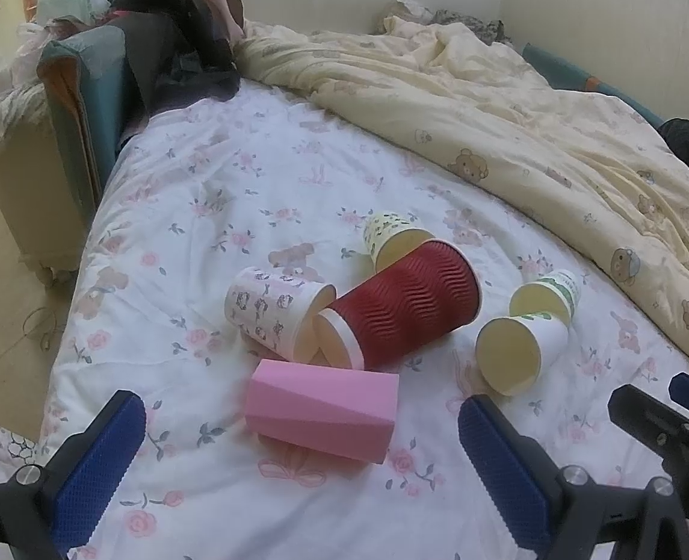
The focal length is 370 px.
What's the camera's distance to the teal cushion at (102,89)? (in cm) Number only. 38.3
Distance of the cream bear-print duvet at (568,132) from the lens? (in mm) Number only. 715
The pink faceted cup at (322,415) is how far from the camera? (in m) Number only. 0.218
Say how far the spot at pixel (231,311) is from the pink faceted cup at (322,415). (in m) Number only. 0.115
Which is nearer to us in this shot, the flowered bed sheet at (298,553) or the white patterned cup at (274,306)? flowered bed sheet
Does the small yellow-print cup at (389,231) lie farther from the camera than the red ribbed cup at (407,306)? Yes
